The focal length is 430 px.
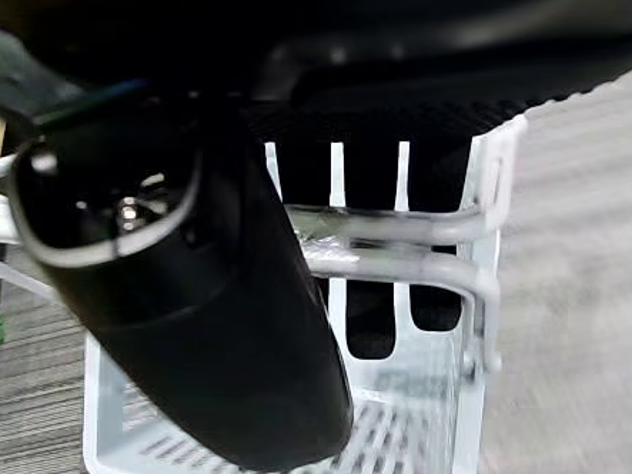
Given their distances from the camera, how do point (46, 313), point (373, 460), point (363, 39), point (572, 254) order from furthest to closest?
point (46, 313) > point (572, 254) > point (373, 460) > point (363, 39)

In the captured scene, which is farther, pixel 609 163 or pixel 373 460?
pixel 609 163

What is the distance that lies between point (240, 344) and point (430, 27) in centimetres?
4.9

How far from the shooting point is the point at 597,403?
1.795 ft

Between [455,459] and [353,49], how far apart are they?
0.825 ft

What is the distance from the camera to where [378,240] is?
0.100 m

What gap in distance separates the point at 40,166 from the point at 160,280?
0.072ft

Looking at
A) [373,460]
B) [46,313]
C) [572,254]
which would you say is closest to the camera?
[373,460]

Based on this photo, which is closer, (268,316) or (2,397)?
(268,316)

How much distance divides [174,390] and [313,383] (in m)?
0.024

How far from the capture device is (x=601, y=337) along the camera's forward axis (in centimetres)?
58.7

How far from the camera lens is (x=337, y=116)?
0.215 feet

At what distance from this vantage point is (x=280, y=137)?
0.246 ft

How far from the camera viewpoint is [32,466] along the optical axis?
65.8 cm

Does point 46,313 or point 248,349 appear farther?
point 46,313

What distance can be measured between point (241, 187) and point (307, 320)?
0.087 ft

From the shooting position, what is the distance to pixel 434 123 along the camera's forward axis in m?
0.072

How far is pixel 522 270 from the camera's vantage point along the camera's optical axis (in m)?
0.659

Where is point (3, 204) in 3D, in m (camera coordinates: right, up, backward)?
(-0.117, 0.012, -0.170)

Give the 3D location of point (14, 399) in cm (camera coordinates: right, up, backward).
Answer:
(-49.6, -26.8, -71.5)

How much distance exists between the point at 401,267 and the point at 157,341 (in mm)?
57

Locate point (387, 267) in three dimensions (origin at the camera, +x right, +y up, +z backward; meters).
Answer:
(0.017, -0.007, -0.098)

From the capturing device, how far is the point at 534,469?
1.721 ft
